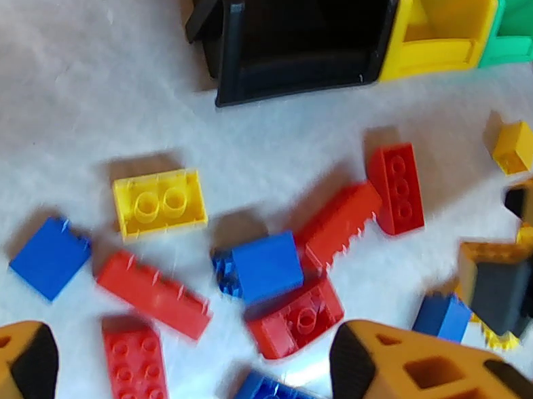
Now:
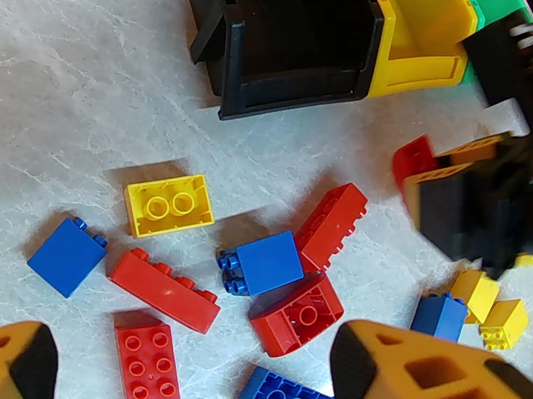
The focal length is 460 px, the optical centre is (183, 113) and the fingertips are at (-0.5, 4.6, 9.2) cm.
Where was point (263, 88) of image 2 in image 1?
[264, 73]
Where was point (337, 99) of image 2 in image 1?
[344, 84]
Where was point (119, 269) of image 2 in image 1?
[106, 271]
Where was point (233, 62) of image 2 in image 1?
[232, 47]
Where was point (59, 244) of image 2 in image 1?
[42, 245]
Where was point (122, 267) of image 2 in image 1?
[109, 269]
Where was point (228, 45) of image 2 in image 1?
[226, 28]
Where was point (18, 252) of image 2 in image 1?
[0, 252]
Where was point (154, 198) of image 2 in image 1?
[143, 194]
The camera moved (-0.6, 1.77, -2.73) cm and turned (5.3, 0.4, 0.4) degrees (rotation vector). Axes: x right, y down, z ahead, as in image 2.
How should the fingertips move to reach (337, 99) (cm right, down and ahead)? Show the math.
Same point in image 1: (344, 84)
Lens distortion: small
Corrected for the turn = (344, 84) rotated by (-5.3, -0.4, -0.4) degrees = (340, 126)
Shift in y = 126 - 99 = 27 px
Pixels from centre = 126 - 113 = 13 px
Depth = (focal length * move down - pixels from centre * move ahead) / shift = (460 * 1.77 - 13 * (-2.73)) / 27 = (814.2 - (-35.49)) / 27 = 849.69 / 27 = 31.5 cm
Right of the camera ~ 11.0 cm
Down from the camera ~ -1.0 cm
From the fingertips = (right, down, depth) - fingertips = (11.0, -1.0, 31.5) - (-0.5, 4.6, 9.2) = (11.5, -5.6, 22.3) cm
Between the fingers? no
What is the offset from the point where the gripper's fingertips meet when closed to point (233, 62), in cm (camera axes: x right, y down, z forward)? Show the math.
Same point in image 1: (232, 47)
Lens distortion: small
Corrected for the turn = (232, 47) rotated by (-5.3, -0.4, -0.4) degrees = (228, 90)
Shift in y = 90 - 62 = 28 px
Pixels from centre = 90 - 113 = -23 px
Depth = (focal length * move down - pixels from centre * move ahead) / shift = (460 * 1.77 - (-23) * (-2.73)) / 28 = (814.2 - 62.79) / 28 = 751.41 / 28 = 26.8 cm
Right of the camera = (x - centre x) * depth / focal length = (233 - 183) * 26.8 / 460 = 2.9 cm
Down from the camera = (y - centre y) * depth / focal length = (62 - 113) * 26.8 / 460 = -3.0 cm
From the fingertips = (right, down, depth) - fingertips = (2.9, -3.0, 26.8) - (-0.5, 4.6, 9.2) = (3.4, -7.6, 17.6) cm
Between the fingers? no
